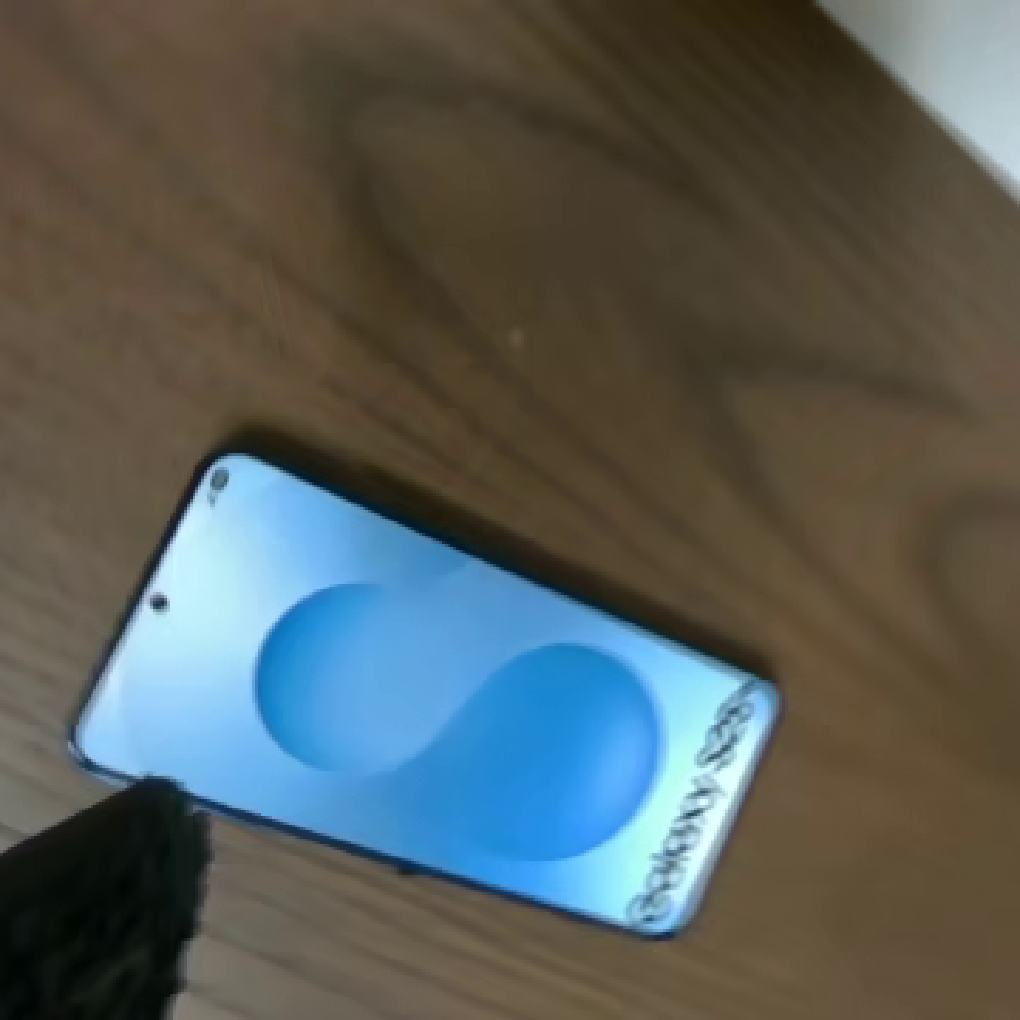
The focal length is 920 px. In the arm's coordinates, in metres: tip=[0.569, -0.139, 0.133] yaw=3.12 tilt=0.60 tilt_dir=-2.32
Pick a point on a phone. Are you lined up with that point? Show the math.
Phone: pixel (386, 698)
Spot straight below the gripper: (397, 646)
Error right in the picture ≈ -0.002 m
Error up in the picture ≈ -0.012 m
Picture right, in the arm's axes = (cos(yaw), sin(yaw)) = (cos(3.12), sin(3.12)) = (-1.000, 0.022)
Picture up, in the arm's axes = (-sin(yaw), cos(yaw)) = (-0.022, -1.000)
Move = error right · picture right + error up · picture up = -0.002 · (-1.000, 0.022) + (-0.012) · (-0.022, -1.000) = (0.002, 0.012) m
Target = tip + move = (0.569, -0.139) + (0.002, 0.012) = (0.571, -0.127) m
Length of the move = √(0.002² + 0.012²) = 0.012 m
Lined up (within 0.02 m)? 0.012 < 0.02, so yes
